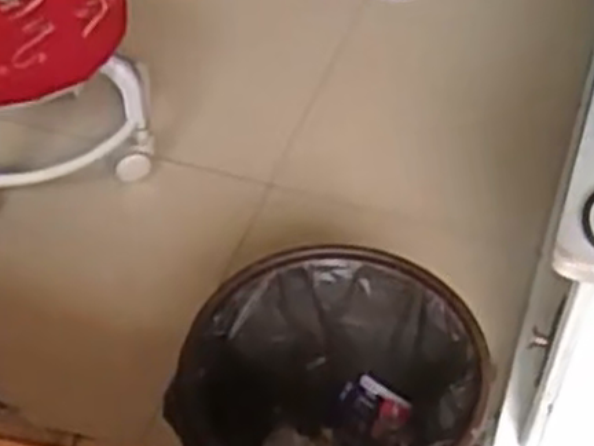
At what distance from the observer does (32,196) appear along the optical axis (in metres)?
1.257

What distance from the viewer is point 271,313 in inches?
34.73

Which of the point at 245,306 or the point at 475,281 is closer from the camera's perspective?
the point at 245,306

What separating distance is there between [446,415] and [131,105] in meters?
0.630

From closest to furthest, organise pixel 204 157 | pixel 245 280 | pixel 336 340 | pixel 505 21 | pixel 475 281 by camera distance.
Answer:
1. pixel 245 280
2. pixel 336 340
3. pixel 475 281
4. pixel 204 157
5. pixel 505 21

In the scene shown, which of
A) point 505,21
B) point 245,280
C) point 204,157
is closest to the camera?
point 245,280

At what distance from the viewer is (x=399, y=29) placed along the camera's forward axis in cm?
161.6

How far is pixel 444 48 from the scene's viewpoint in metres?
1.619

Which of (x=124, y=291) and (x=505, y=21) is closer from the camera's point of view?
(x=124, y=291)

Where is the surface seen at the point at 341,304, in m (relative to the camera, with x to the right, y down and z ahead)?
(0.041, 0.073, 0.887)

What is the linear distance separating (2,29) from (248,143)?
1.400 feet

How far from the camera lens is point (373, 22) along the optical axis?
1.619 meters

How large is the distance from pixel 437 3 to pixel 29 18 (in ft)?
2.411

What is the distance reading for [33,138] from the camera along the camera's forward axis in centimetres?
135.3

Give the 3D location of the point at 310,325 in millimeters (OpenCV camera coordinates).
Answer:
(12, 92, 890)

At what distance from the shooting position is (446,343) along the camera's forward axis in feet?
2.775

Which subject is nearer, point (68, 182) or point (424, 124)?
point (68, 182)

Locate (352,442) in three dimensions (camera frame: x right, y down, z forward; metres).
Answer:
(0.055, 0.212, 0.965)

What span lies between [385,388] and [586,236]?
0.320m

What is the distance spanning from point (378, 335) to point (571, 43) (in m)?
0.830

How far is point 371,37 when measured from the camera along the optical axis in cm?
162.1

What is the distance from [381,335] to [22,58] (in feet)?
1.638

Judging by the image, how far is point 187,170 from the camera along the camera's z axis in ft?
4.261
